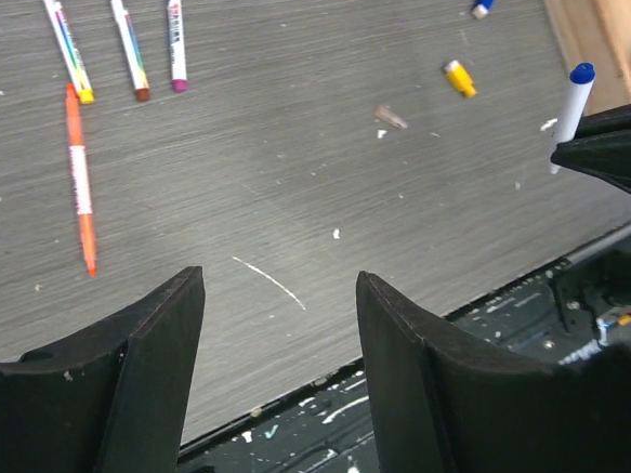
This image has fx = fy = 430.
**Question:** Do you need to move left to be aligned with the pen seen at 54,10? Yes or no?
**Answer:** Yes.

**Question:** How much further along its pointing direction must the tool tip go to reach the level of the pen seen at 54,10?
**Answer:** 220 mm ahead.

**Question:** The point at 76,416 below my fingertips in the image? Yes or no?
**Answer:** Yes.

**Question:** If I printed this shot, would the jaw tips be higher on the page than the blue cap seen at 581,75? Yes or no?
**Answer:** No.

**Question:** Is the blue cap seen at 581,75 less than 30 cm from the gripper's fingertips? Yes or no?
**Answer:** Yes.

